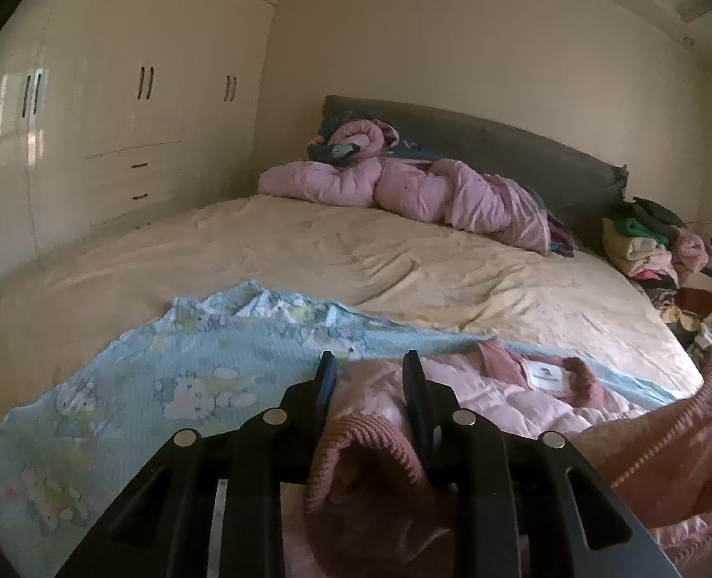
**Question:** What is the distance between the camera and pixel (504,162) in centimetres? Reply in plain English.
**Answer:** Close to 154.8 cm.

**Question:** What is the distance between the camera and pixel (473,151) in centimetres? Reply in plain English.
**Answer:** Close to 160.0 cm.

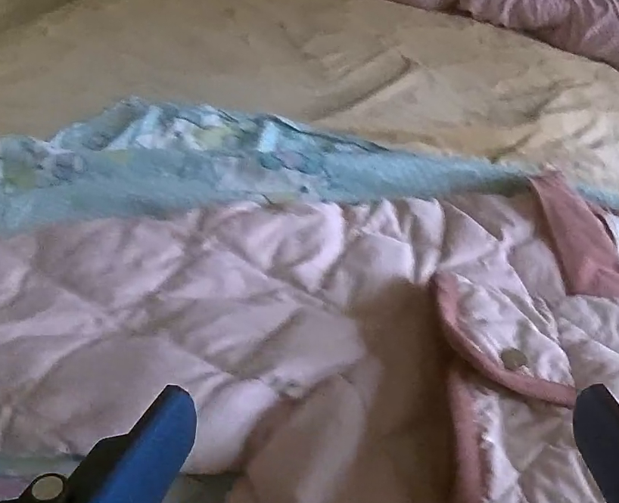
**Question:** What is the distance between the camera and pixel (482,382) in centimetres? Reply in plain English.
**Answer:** Close to 20.4 cm.

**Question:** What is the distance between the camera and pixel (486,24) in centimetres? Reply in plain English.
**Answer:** Close to 100.8 cm.

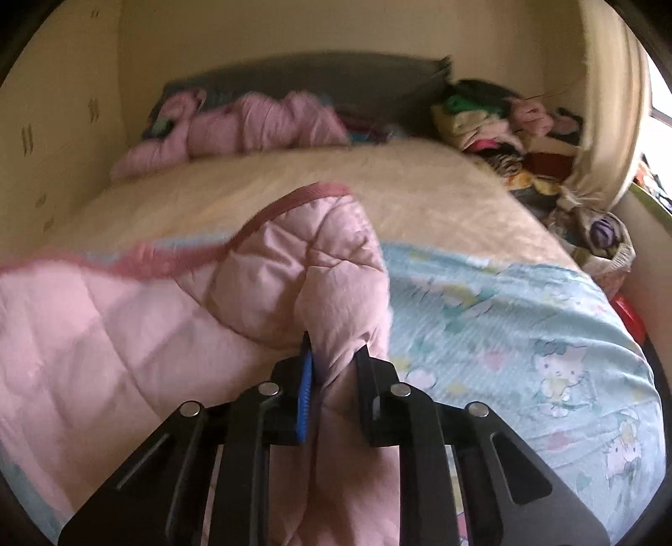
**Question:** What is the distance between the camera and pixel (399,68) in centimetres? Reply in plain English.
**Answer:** Close to 123.9 cm.

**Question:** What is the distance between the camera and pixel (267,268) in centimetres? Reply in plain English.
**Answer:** Close to 14.1 cm.

